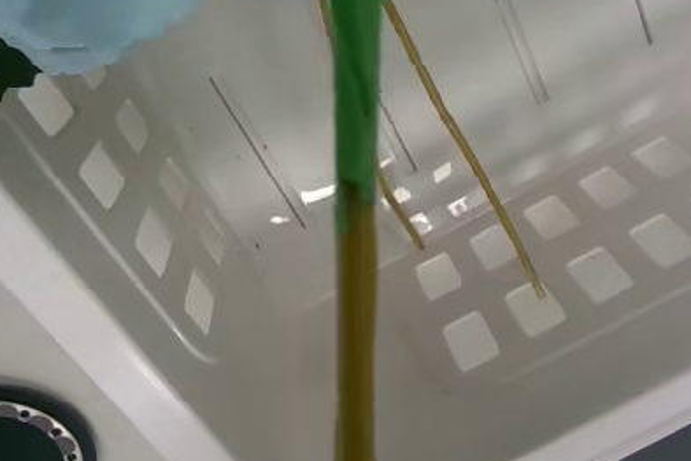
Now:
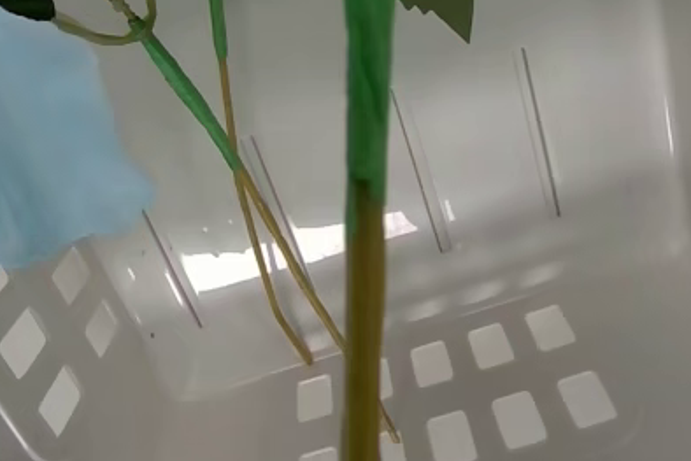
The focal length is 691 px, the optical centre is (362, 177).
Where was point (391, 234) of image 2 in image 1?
[486, 93]
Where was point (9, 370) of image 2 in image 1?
[150, 267]
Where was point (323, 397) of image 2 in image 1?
[447, 273]
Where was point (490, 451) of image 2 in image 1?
[643, 273]
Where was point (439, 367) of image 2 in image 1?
[560, 217]
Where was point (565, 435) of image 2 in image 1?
out of view
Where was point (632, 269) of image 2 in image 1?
out of view
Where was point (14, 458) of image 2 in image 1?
[177, 351]
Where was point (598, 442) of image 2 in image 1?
out of view
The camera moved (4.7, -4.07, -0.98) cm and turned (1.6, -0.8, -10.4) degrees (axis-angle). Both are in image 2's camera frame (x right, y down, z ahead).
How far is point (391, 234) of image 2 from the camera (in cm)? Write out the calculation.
Same point in image 1: (486, 93)
Lens distortion: small
Corrected for the turn = (486, 93) rotated by (-1.6, 0.8, 10.4) degrees = (507, 137)
Parallax in x = 507 - 391 = 116 px
Pixels from centre = 507 - 362 = 145 px
Depth = (focal length · move right - pixels from centre · move ahead) / parallax = (691 · 4.7 - 145 · (-0.98)) / 116 = (3247.7 - (-142.1)) / 116 = 3389.8 / 116 = 29.2 cm
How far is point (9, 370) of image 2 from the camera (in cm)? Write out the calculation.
Same point in image 1: (150, 267)
Lens distortion: small
Corrected for the turn = (150, 267) rotated by (-1.6, 0.8, 10.4) degrees = (145, 247)
Parallax in x = 145 - 9 = 136 px
Pixels from centre = 145 - 362 = -217 px
Depth = (focal length · move right - pixels from centre · move ahead) / parallax = (691 · 4.7 - (-217) · (-0.98)) / 136 = (3247.7 - 212.66) / 136 = 3035.04 / 136 = 22.3 cm
